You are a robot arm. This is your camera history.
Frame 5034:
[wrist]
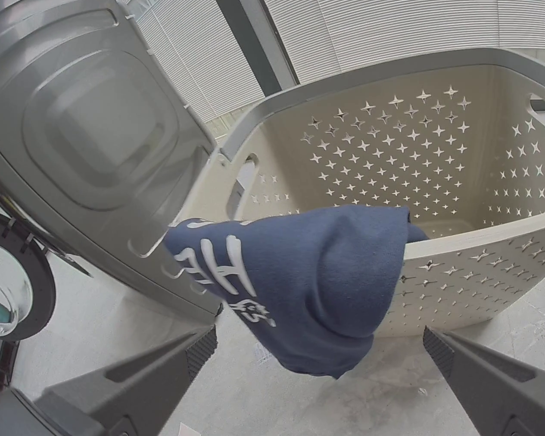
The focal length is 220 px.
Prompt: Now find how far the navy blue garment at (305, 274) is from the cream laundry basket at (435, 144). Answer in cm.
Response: about 32.1 cm

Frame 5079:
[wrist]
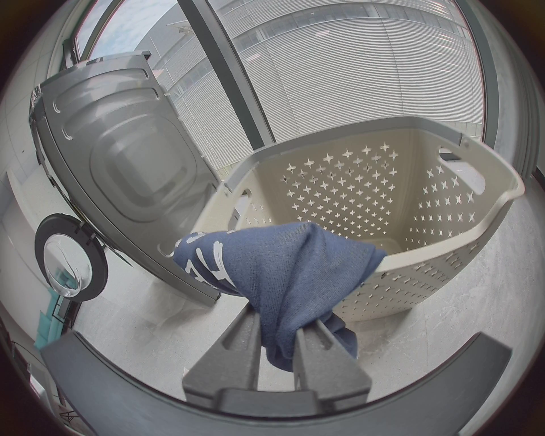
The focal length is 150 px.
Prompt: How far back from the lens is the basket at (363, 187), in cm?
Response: about 30.2 cm

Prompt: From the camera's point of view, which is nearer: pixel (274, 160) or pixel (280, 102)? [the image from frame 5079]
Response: pixel (274, 160)

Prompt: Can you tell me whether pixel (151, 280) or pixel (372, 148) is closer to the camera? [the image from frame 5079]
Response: pixel (372, 148)

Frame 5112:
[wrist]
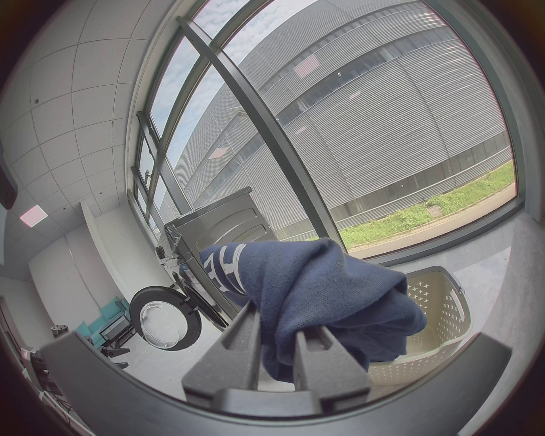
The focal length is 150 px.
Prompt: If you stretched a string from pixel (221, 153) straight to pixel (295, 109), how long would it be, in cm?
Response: about 73.1 cm

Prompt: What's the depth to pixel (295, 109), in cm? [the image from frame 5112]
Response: about 72.6 cm

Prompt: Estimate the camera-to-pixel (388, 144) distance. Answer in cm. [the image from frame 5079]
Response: about 22.7 cm

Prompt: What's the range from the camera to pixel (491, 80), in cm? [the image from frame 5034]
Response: about 16.8 cm

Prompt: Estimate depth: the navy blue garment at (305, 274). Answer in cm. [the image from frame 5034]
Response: about 11.0 cm

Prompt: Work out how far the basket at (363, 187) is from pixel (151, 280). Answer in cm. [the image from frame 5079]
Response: about 114.3 cm

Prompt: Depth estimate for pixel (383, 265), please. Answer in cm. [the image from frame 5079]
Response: about 9.3 cm

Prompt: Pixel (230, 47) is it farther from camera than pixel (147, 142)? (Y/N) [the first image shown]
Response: Y

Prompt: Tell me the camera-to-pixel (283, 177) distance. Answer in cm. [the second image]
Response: about 31.8 cm

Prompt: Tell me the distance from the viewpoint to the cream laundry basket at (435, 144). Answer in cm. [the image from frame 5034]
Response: about 27.8 cm

